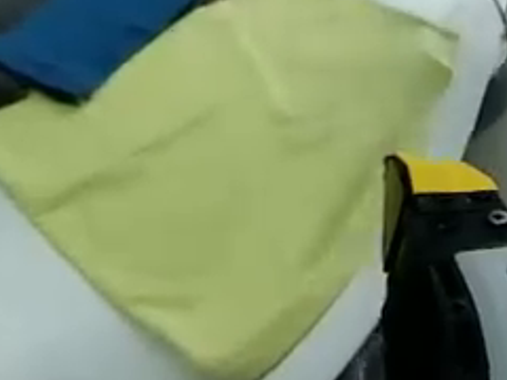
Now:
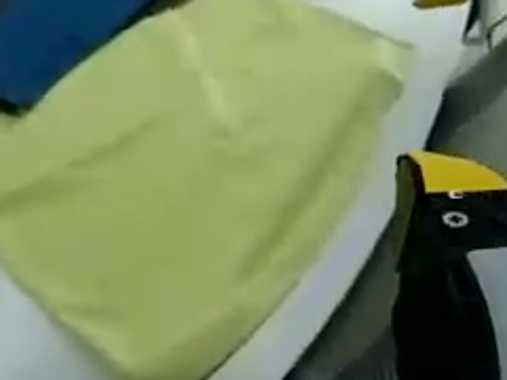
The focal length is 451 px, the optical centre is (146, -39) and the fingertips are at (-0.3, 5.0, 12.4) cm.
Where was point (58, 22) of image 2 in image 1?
[112, 11]
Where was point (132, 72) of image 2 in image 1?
[189, 61]
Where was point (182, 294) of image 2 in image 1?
[250, 283]
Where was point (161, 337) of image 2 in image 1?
[230, 327]
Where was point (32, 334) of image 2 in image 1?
[99, 325]
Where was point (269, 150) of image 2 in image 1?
[327, 138]
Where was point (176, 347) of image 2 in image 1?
[245, 336]
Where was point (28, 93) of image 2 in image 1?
[86, 83]
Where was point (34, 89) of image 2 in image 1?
[92, 79]
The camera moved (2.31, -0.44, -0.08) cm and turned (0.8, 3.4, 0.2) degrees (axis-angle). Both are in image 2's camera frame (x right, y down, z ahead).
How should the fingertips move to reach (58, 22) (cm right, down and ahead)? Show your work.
Same point in image 1: (112, 11)
Lens distortion: too large to triangulate
Depth by eye: about 36.7 cm
Right of the camera = (x - centre x) * depth / focal length = (58 - 146) * 36.7 / 451 = -7.2 cm
Down from the camera = (y - centre y) * depth / focal length = (22 - (-39)) * 36.7 / 451 = 5.0 cm
Offset = (right, down, depth) - fingertips = (-7.2, 5.0, 36.7) - (-0.3, 5.0, 12.4) = (-6.9, 0.0, 24.3) cm
Between the fingers? no
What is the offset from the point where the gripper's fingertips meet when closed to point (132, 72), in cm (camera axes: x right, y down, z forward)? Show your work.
Same point in image 1: (189, 61)
Lens distortion: small
Without the rotation = (189, 61) rotated by (-0.8, -3.4, -0.2) degrees = (163, 67)
Shift in x = 163 - 132 = 31 px
Pixels from centre = 163 - 146 = 17 px
Depth = (focal length * move right - pixels from centre * move ahead) / shift = (451 * 2.31 - 17 * (-0.08)) / 31 = (1041.81 - (-1.36)) / 31 = 1043.17 / 31 = 33.7 cm
Right of the camera: about -1.1 cm
Down from the camera: about 8.6 cm
Offset = (right, down, depth) - fingertips = (-1.1, 8.6, 33.7) - (-0.3, 5.0, 12.4) = (-0.8, 3.6, 21.3) cm
Between the fingers? no
